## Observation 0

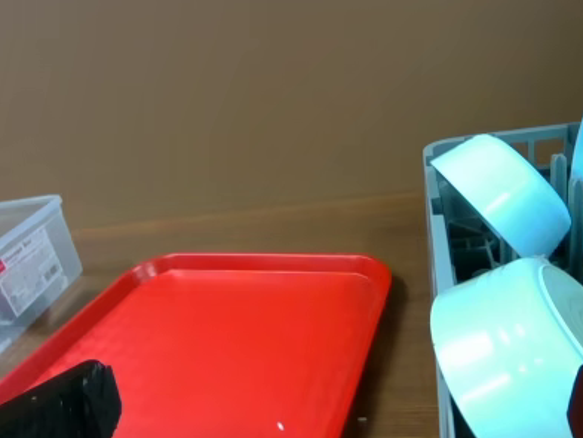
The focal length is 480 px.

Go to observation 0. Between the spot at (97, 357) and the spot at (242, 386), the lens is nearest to the spot at (242, 386).
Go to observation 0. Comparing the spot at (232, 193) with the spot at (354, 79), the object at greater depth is the spot at (232, 193).
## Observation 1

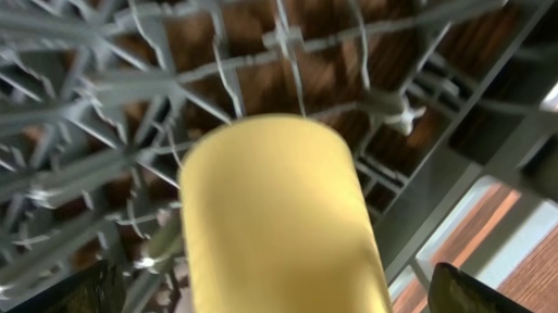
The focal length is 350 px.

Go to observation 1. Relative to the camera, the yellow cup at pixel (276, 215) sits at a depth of 10.7 centimeters.
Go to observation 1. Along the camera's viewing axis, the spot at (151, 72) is 18.0 centimeters out.
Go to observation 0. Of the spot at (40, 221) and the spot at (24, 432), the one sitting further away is the spot at (40, 221).
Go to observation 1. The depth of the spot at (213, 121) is 21.4 centimeters.
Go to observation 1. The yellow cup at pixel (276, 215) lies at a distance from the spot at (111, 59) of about 15.7 centimeters.
